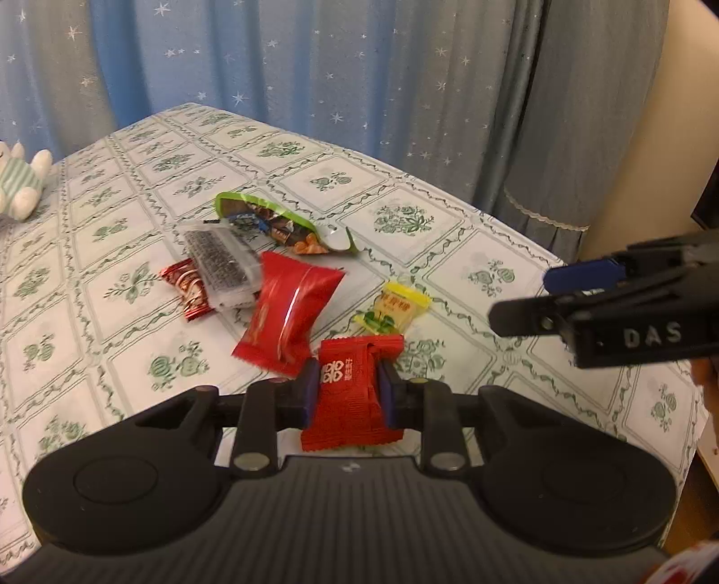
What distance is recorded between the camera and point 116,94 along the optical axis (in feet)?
1.505

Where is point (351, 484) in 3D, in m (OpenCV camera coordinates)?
(0.000, 0.037, 0.055)

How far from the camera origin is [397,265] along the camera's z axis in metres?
0.239

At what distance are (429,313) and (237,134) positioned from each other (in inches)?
13.46

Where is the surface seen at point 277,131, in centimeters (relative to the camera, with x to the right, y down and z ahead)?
(-9.3, -19.7, 39.4)

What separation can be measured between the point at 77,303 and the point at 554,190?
1.174m

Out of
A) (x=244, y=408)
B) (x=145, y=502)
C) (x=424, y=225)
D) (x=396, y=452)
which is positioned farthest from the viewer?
(x=424, y=225)

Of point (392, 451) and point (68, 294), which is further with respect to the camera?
point (68, 294)

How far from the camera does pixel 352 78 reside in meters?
0.693

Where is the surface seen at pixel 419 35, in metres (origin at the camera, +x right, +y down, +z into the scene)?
(0.201, -0.723, 0.765)

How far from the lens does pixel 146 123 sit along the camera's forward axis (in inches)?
18.49

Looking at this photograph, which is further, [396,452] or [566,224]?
[566,224]

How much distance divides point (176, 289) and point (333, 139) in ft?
2.321

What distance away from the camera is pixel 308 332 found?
174mm

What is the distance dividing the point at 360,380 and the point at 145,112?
0.717 m

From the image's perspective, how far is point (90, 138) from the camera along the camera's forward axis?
1.449ft

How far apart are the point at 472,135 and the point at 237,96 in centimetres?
75.9

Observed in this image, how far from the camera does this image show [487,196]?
1161 millimetres

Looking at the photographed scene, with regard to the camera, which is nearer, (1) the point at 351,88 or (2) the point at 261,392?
(2) the point at 261,392

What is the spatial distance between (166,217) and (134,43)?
521mm

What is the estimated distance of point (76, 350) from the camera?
0.173 m

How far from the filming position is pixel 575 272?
0.581 feet

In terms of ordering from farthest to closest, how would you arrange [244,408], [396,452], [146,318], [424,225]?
[424,225] > [146,318] > [396,452] > [244,408]
